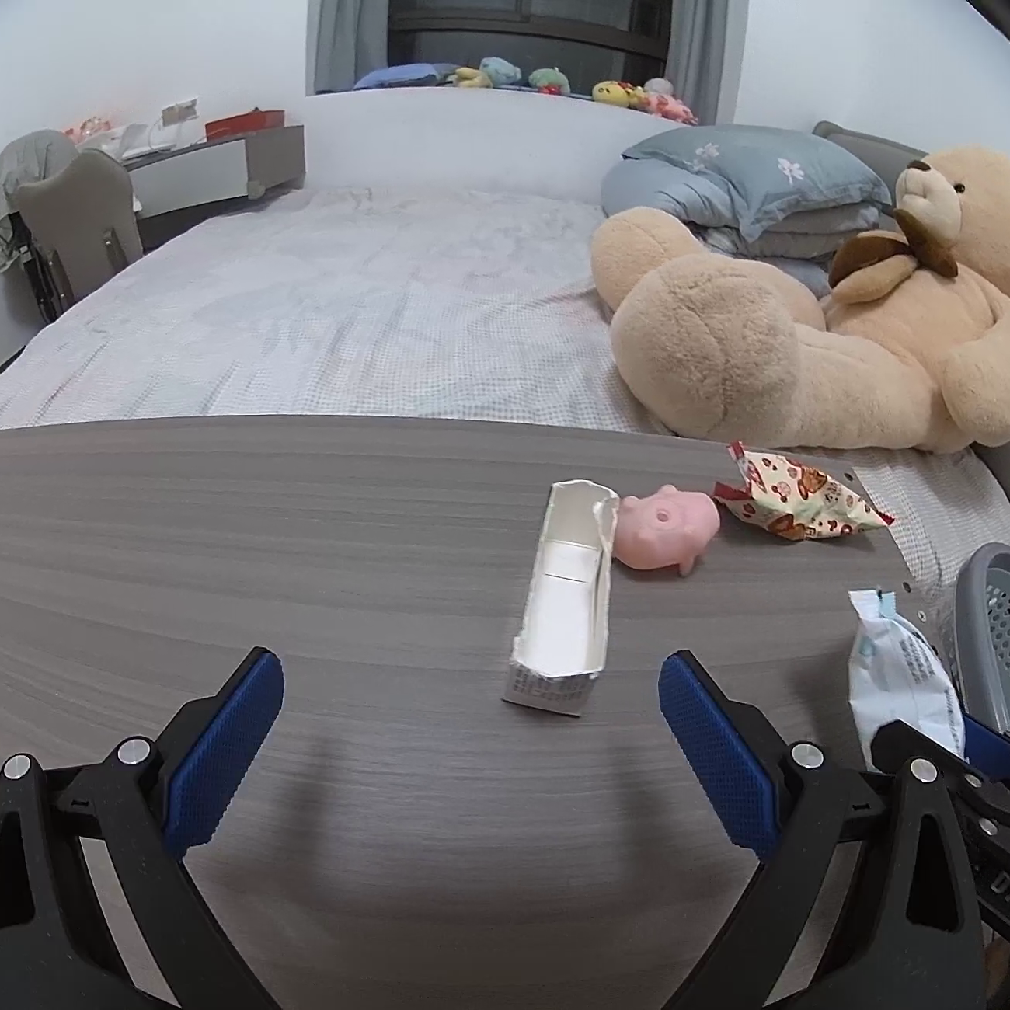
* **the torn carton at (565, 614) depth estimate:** 14.9 centimetres
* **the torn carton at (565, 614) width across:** 2.7 centimetres
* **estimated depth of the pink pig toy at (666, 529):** 18.7 centimetres
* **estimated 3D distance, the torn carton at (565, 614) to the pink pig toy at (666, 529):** 6.9 centimetres
